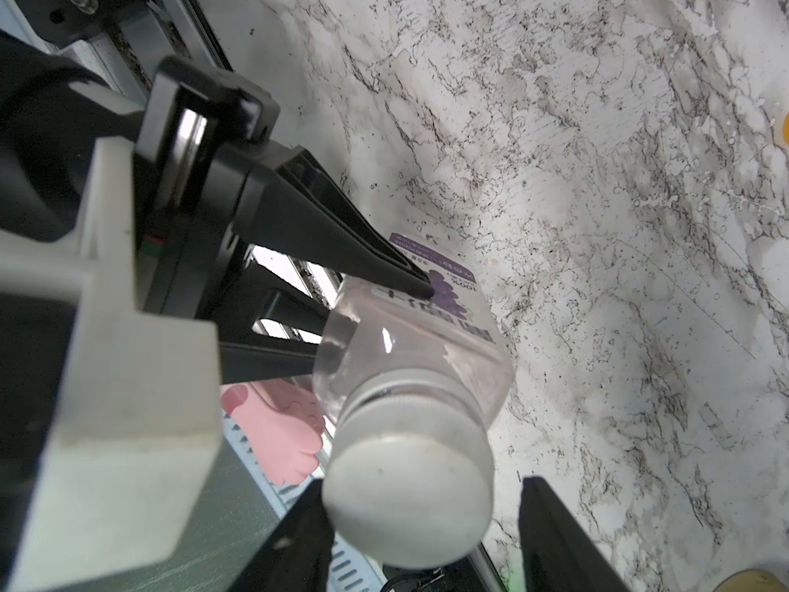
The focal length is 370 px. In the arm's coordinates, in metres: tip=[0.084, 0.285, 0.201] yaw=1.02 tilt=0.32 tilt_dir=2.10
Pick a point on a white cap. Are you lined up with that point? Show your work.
White cap: at (409, 499)
Spot straight below the gripper: (435, 504)
Error right in the image ≈ -0.007 m
Error up in the image ≈ 0.009 m
Image right, in the arm's axes = (cos(yaw), sin(yaw)) = (cos(1.02), sin(1.02)) = (0.523, 0.852)
Image up, in the arm's axes = (-sin(yaw), cos(yaw)) = (-0.852, 0.523)
Move = error right × image right + error up × image up = -0.007 × (0.523, 0.852) + 0.009 × (-0.852, 0.523) = (-0.011, -0.001) m
New position = tip + move = (0.084, 0.285) + (-0.011, -0.001) = (0.073, 0.284) m
Length of the move = √((-0.011)² + (-0.001)²) = 0.011 m
Lined up (within 0.02 m)? 0.011 < 0.02, so yes
